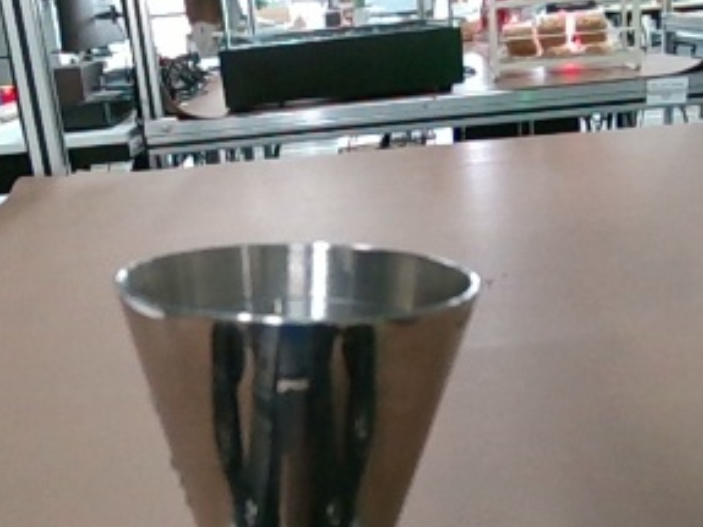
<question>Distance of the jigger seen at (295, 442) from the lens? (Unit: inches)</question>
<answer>The jigger seen at (295, 442) sits about 4.2 inches away.</answer>
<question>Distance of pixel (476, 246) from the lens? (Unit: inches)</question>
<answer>Pixel (476, 246) sits about 30.8 inches away.</answer>
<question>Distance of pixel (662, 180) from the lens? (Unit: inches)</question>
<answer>Pixel (662, 180) sits about 37.4 inches away.</answer>
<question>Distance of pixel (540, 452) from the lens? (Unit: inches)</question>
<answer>Pixel (540, 452) sits about 17.1 inches away.</answer>
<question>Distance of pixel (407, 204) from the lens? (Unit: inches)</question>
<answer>Pixel (407, 204) sits about 37.8 inches away.</answer>
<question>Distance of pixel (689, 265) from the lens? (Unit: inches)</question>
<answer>Pixel (689, 265) sits about 26.7 inches away.</answer>
